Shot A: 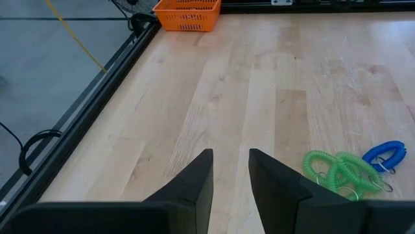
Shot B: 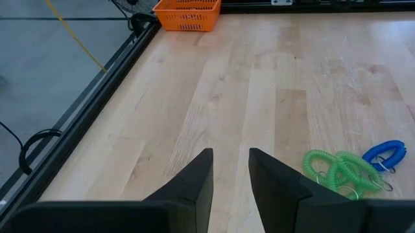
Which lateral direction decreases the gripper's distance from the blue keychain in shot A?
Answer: right
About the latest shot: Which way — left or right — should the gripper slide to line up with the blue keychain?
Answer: right
